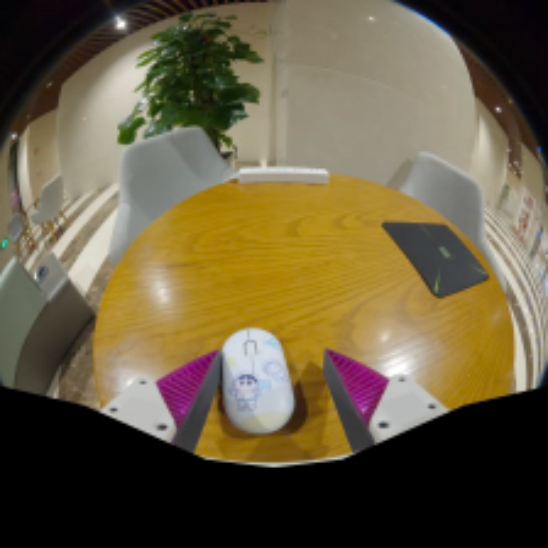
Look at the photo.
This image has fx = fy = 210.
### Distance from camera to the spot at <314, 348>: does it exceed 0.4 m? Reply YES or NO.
NO

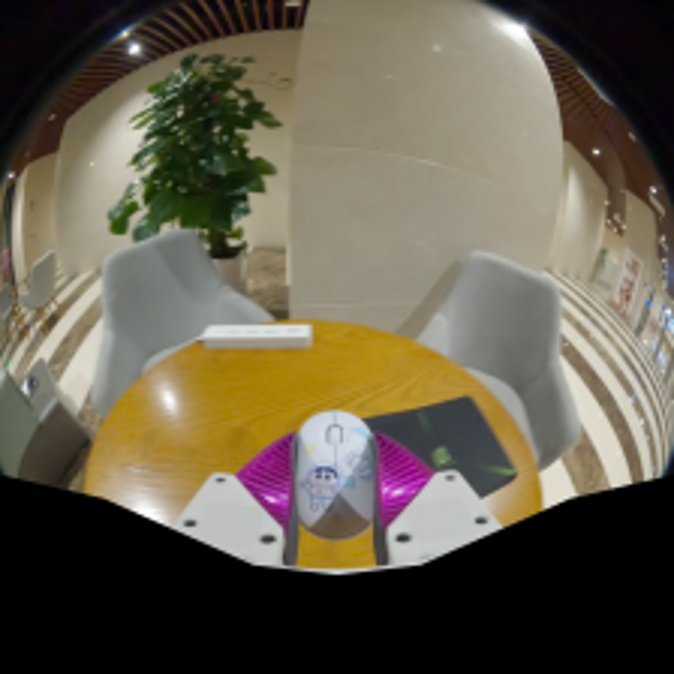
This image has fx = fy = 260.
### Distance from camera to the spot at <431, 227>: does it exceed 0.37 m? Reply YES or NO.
YES

